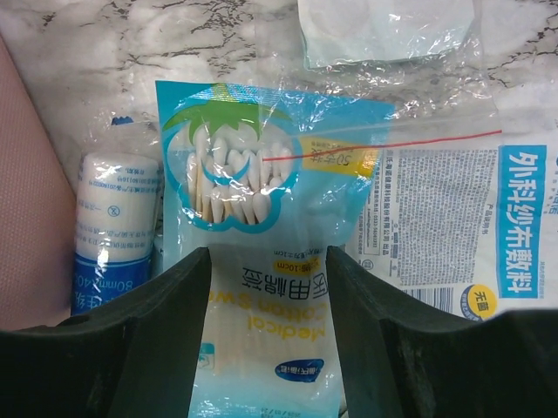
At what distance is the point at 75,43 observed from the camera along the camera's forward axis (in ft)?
0.51

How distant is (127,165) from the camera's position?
5.54 inches

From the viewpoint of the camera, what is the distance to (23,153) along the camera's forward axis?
0.474 ft

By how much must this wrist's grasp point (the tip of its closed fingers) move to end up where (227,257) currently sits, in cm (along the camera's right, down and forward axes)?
(-1.8, 0.1, 0.1)

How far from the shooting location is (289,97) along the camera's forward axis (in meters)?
0.14

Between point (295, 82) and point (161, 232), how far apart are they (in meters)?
0.09

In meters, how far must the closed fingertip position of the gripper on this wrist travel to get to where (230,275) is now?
0.02

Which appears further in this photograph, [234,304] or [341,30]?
[234,304]

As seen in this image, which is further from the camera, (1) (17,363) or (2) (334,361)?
(2) (334,361)

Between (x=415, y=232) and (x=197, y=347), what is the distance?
0.10 metres

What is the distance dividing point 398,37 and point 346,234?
0.08m

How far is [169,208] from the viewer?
0.481 ft

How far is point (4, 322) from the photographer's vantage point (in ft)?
0.40

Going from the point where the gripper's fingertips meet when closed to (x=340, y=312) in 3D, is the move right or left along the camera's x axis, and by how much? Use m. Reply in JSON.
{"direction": "right", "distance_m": 0.026}

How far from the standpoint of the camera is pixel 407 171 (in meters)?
0.14

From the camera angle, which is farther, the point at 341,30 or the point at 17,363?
the point at 341,30

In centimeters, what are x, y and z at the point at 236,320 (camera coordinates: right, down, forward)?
(-2.1, 5.2, 16.0)

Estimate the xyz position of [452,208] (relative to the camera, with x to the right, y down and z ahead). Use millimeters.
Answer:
(72, -1, 143)

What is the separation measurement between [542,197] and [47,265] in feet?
0.68

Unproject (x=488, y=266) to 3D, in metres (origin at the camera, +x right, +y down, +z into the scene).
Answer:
(0.092, 0.025, 0.151)

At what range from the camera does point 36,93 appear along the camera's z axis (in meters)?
0.16

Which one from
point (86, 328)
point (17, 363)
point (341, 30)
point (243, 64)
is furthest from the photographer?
point (243, 64)

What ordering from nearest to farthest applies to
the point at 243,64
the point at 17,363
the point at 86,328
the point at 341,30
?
the point at 17,363
the point at 86,328
the point at 341,30
the point at 243,64

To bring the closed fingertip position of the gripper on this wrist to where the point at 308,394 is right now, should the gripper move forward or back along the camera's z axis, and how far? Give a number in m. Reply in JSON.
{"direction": "forward", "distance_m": 0.026}

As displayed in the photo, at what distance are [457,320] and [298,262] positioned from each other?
0.261ft

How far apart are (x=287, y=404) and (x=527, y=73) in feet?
0.63

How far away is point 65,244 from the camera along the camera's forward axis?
0.507ft
